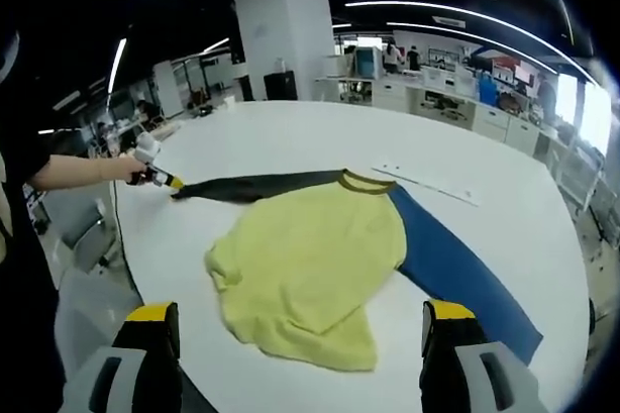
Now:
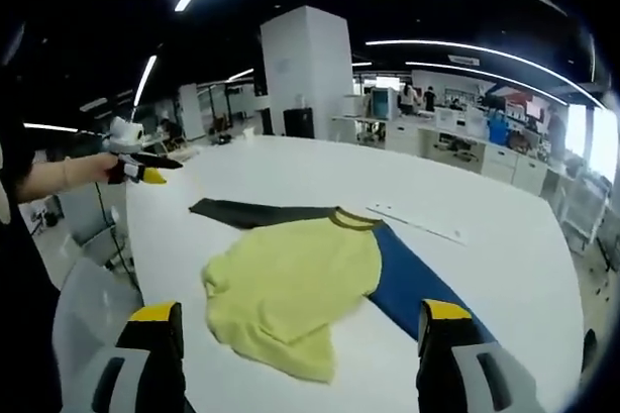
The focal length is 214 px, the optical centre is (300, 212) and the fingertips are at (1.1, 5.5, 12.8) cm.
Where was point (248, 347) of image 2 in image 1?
[278, 345]
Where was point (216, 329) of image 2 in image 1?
[235, 327]
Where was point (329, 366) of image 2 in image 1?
[370, 352]
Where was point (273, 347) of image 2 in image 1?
[305, 341]
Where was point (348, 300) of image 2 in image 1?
[378, 274]
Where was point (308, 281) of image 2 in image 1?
[330, 256]
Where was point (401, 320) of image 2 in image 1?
[435, 292]
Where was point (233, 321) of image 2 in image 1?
[255, 316]
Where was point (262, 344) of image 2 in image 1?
[292, 339]
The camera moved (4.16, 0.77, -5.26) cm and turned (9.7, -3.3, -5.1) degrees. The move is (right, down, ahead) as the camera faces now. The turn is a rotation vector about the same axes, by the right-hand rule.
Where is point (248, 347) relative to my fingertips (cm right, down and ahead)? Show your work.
In image 1: (278, 345)
Lens distortion: too large to triangulate
Estimated depth ≈ 25.3 cm
Right of the camera ≈ -7.2 cm
Down from the camera ≈ 19.2 cm
Offset = (right, down, depth) - fingertips = (-7.2, 19.2, 25.3) - (1.1, 5.5, 12.8) = (-8.3, 13.7, 12.5) cm
Would the fingertips close on that exact spot? no
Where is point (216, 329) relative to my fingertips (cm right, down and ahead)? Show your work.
In image 1: (235, 327)
Lens distortion: too large to triangulate
Estimated depth ≈ 27.7 cm
Right of the camera ≈ -12.9 cm
Down from the camera ≈ 18.2 cm
Offset = (right, down, depth) - fingertips = (-12.9, 18.2, 27.7) - (1.1, 5.5, 12.8) = (-14.0, 12.7, 14.9) cm
Would the fingertips close on that exact spot? no
